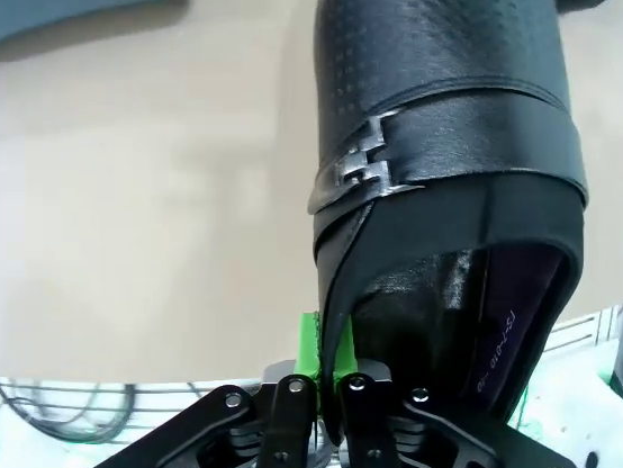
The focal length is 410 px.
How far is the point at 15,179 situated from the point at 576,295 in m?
0.533

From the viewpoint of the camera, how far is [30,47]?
254 mm

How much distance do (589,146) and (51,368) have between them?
0.551 metres

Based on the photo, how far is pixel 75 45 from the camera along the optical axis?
26.0 centimetres

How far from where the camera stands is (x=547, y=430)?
1.536 ft

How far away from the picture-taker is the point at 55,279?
295mm

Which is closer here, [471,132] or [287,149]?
[471,132]

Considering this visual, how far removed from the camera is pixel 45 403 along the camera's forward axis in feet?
1.477

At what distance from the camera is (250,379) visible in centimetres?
32.5

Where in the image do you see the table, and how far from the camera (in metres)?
(123, 179), 0.286 metres

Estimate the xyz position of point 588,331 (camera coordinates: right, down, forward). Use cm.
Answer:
(44.0, 15.7, 52.8)

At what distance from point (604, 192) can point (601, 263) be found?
7.4 centimetres

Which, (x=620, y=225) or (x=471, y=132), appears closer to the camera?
(x=471, y=132)

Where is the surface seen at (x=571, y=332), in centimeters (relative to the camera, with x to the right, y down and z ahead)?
(39.8, 15.2, 52.1)

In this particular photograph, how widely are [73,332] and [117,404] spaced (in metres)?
0.223

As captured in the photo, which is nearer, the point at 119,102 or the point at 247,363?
the point at 119,102

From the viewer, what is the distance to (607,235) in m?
0.341

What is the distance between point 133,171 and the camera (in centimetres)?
28.6
